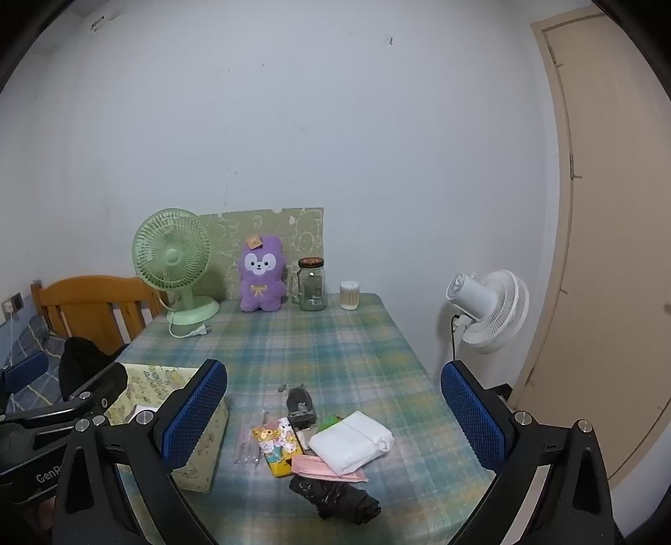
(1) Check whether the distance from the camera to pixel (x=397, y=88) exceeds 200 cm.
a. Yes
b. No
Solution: b. No
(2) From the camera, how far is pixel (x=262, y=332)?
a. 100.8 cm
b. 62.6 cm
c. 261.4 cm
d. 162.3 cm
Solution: b. 62.6 cm
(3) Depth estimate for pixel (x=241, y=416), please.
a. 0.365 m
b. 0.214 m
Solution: a. 0.365 m
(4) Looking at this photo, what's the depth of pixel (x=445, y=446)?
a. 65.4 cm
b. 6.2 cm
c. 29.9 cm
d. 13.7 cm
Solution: c. 29.9 cm
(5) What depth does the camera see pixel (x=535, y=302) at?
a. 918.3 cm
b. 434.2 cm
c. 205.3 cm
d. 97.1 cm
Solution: d. 97.1 cm
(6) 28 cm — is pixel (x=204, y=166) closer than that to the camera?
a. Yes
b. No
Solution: b. No
